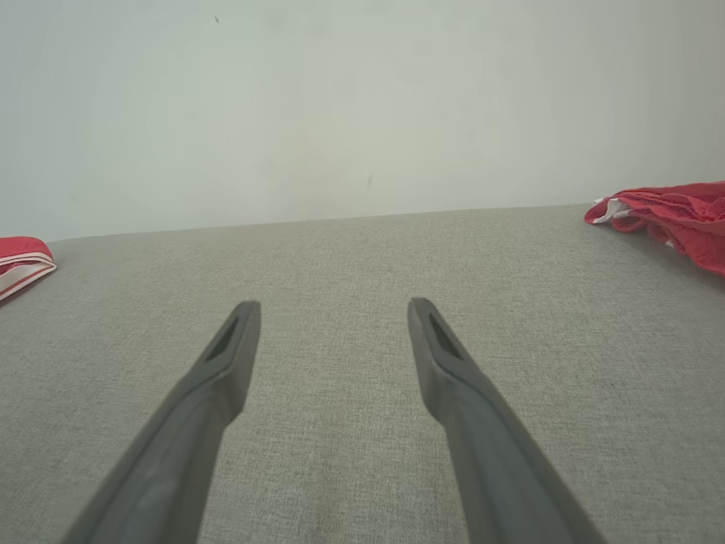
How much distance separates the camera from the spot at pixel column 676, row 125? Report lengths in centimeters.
50.5
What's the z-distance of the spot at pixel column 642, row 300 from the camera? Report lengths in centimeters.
25.1
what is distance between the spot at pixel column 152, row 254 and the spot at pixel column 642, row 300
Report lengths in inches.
18.3
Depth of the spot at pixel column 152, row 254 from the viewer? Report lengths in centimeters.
42.0
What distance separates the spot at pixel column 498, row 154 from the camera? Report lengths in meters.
0.557
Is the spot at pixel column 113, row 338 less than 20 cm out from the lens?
No
